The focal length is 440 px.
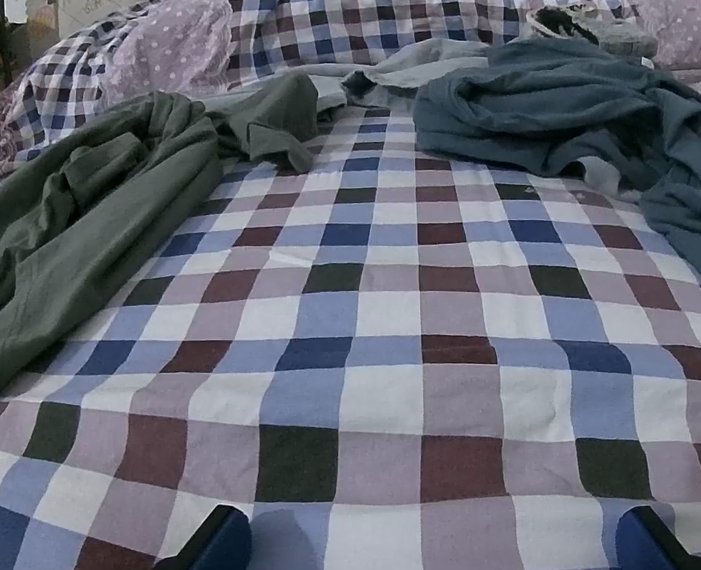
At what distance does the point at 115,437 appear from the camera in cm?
13.3

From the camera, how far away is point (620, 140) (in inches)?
9.74

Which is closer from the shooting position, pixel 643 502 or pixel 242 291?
pixel 643 502

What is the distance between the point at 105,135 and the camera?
310 millimetres

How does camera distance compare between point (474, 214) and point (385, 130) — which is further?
point (385, 130)

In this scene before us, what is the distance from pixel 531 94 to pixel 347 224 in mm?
150

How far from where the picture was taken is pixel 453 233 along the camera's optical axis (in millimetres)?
222

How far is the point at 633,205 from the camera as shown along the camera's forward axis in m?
0.243

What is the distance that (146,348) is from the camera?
0.173 metres

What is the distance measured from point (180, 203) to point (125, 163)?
78 millimetres

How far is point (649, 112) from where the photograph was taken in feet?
0.778

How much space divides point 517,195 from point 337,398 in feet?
0.598

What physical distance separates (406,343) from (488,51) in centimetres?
41.2

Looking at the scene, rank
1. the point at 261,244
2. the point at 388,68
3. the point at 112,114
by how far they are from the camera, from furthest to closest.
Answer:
the point at 388,68, the point at 112,114, the point at 261,244

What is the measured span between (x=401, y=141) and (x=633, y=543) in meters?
0.334

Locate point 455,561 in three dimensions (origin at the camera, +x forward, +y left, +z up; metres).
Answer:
(0.086, -0.023, -0.064)

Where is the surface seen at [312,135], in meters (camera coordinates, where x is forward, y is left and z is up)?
(0.378, 0.037, 0.133)

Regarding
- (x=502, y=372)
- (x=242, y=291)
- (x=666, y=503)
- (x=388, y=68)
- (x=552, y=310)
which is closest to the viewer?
(x=666, y=503)

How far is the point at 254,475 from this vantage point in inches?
4.58

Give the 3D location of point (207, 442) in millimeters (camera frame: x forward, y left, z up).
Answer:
(128, 47, -47)

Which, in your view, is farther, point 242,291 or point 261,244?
point 261,244

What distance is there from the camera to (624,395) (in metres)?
0.125

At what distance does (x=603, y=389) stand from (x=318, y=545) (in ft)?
0.341
